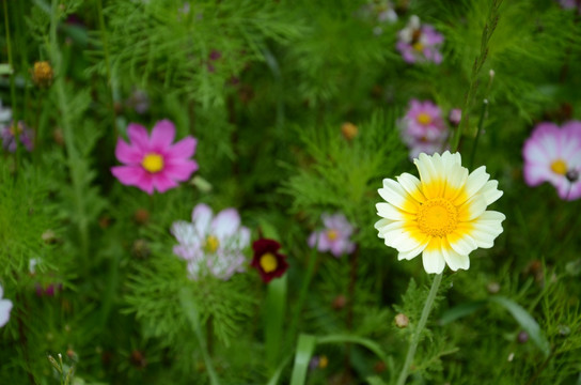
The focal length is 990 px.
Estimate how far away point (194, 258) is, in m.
0.613
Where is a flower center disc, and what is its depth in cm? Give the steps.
Pixel: (437, 217)
Opposite edges: (418, 218), (457, 216)
Apparent size = sqrt((457 - 418)^2 + (218 - 216)^2) = 39 px
Actual size: about 1.9 cm
Distance = focal length * actual size / apparent size = 990 * 1.9 / 39 = 48.2 cm
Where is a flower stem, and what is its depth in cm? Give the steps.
Pixel: (479, 133)
Opposite edges: (469, 169), (486, 99)
Apparent size = sqrt((486 - 469)^2 + (169 - 99)^2) = 72 px
Actual size: about 3.9 cm
Distance = focal length * actual size / apparent size = 990 * 3.9 / 72 = 53.6 cm
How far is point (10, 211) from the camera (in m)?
0.576
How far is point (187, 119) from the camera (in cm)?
73.4
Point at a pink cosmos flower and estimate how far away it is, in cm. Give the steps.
Pixel: (154, 158)
Opposite edges: (111, 168), (192, 154)
Apparent size = sqrt((192 - 111)^2 + (168 - 154)^2) = 82 px
Actual size: about 5.4 cm
Distance = focal length * actual size / apparent size = 990 * 5.4 / 82 = 65.2 cm
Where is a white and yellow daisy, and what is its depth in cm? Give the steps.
Pixel: (439, 212)
Opposite edges: (375, 224), (501, 195)
Apparent size = sqrt((501 - 375)^2 + (224 - 195)^2) = 129 px
Actual size: about 6.3 cm
Distance = focal length * actual size / apparent size = 990 * 6.3 / 129 = 48.3 cm
